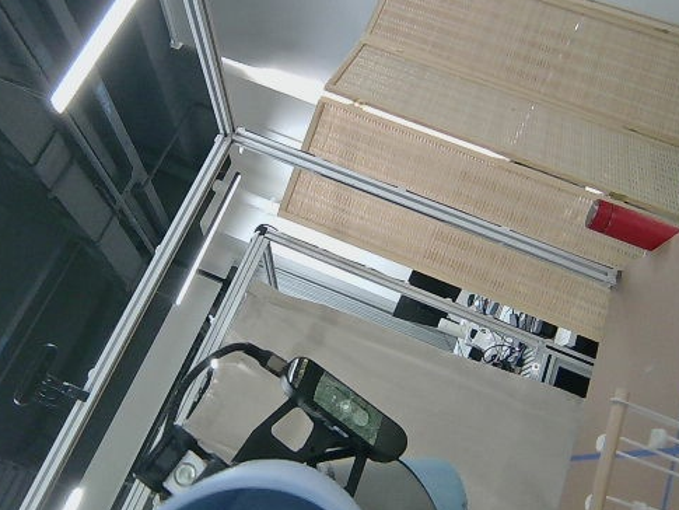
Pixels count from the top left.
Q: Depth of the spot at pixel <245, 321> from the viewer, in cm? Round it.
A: 195cm
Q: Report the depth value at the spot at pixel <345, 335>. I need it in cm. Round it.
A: 196cm
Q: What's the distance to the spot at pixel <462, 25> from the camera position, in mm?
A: 2227mm
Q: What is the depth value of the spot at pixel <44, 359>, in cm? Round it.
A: 126cm
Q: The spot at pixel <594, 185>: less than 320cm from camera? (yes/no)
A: Yes
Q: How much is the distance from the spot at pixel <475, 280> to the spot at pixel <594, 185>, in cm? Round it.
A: 44cm
